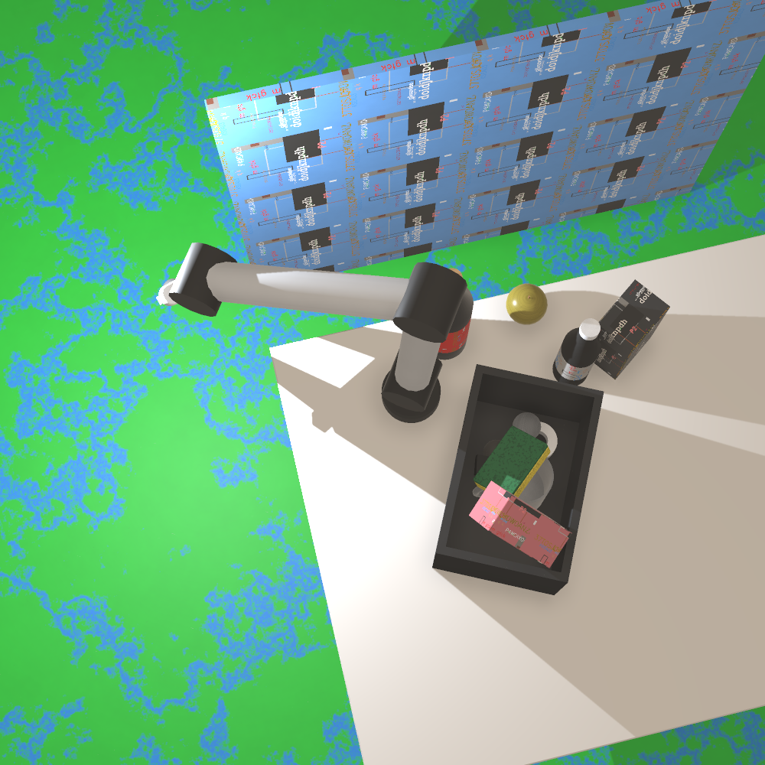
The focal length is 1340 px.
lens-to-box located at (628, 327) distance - 2.09 meters
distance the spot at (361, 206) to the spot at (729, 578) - 1.04 meters
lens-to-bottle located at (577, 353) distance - 2.09 meters
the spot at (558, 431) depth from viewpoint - 2.22 meters
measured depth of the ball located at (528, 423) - 2.15 meters
